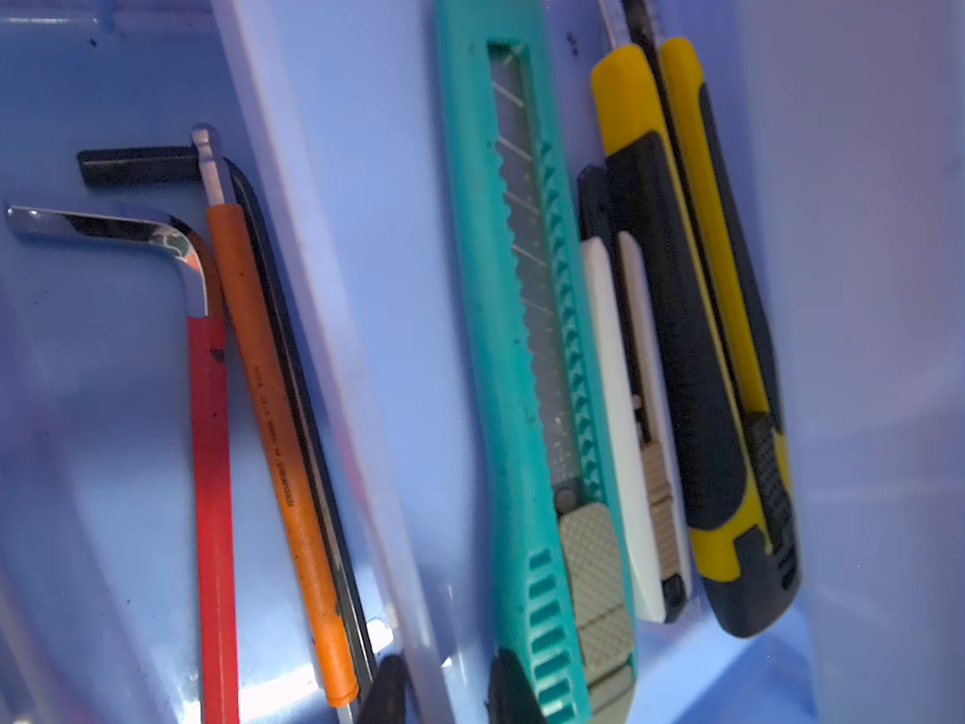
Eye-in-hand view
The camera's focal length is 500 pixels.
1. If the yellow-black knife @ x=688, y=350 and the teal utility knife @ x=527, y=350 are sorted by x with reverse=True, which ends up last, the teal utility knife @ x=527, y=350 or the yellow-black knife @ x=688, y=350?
the teal utility knife
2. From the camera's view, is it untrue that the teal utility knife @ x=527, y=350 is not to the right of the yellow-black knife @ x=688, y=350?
no
